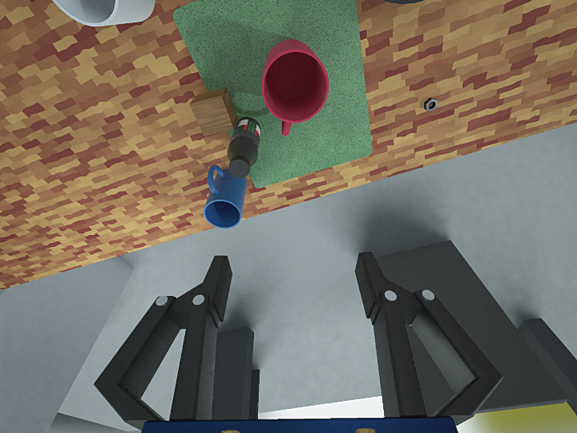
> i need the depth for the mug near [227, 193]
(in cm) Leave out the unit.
46.0
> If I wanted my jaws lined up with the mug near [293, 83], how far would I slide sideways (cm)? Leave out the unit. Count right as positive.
0.9
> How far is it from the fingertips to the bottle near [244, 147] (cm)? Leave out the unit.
28.4
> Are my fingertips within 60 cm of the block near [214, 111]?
Yes
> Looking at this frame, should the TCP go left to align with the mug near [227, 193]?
Yes
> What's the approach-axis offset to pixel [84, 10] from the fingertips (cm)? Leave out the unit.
31.0
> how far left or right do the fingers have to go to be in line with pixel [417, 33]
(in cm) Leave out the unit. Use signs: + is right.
20.1
